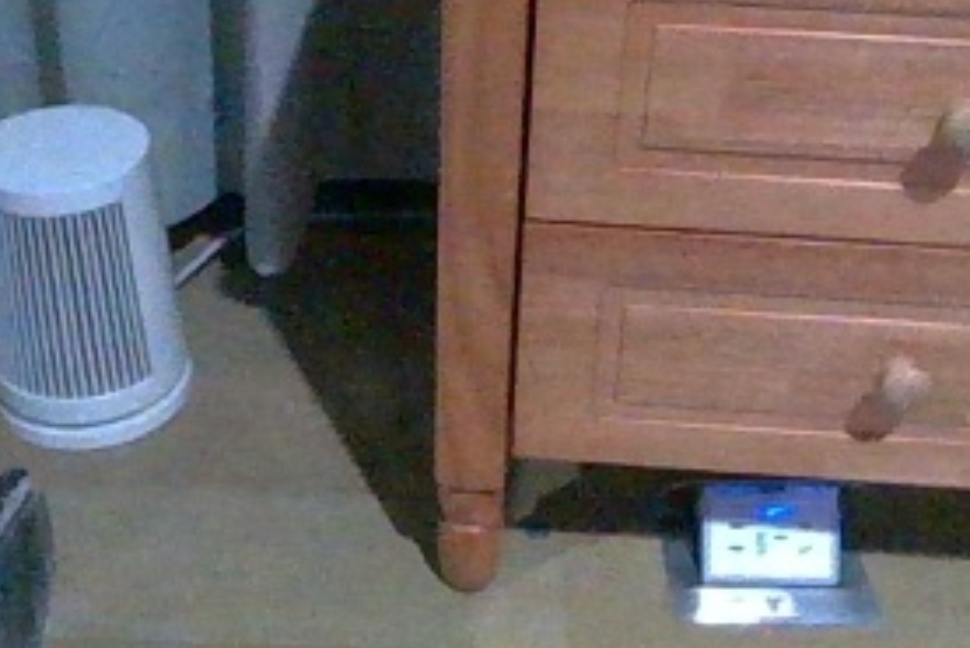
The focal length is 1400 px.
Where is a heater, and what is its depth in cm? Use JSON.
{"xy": [78, 274], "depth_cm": 85.5}
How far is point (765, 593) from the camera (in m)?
0.797
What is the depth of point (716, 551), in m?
0.803
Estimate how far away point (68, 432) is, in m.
0.905
